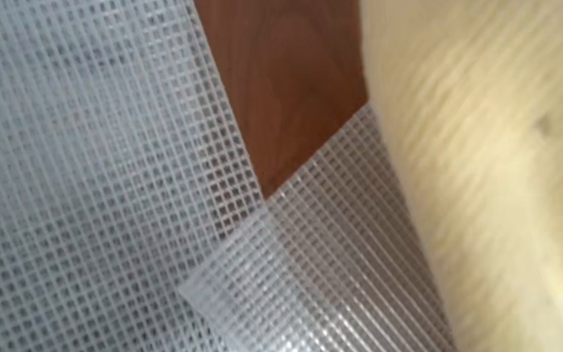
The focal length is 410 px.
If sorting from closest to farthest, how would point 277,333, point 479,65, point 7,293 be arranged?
point 479,65 → point 7,293 → point 277,333

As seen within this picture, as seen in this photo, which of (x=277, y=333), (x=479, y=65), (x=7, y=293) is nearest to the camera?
(x=479, y=65)

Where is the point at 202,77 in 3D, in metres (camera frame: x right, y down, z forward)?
(-0.023, -0.027, 0.125)

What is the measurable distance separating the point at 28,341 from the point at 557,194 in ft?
0.420

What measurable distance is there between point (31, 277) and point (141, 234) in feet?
0.096

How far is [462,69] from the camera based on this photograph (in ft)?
0.195

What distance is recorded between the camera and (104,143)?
0.118 meters

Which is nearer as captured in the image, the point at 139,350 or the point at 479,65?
the point at 479,65

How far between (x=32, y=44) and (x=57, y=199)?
3.9cm

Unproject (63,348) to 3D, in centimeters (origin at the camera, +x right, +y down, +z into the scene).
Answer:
(-6.0, 4.5, 11.9)

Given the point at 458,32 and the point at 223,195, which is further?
the point at 223,195

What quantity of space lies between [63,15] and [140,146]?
3.7 centimetres

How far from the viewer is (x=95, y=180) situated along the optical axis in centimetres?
11.8

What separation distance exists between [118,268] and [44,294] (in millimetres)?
19

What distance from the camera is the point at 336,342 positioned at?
139mm

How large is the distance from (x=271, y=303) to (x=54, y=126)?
3.10 inches

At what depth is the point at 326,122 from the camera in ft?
0.445

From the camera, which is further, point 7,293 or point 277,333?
point 277,333

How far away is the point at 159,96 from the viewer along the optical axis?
0.121 meters

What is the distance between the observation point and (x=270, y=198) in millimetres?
132

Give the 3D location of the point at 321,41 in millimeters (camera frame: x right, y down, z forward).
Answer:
(14, -41, 135)

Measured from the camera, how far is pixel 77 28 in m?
0.115

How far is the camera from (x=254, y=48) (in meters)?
0.129
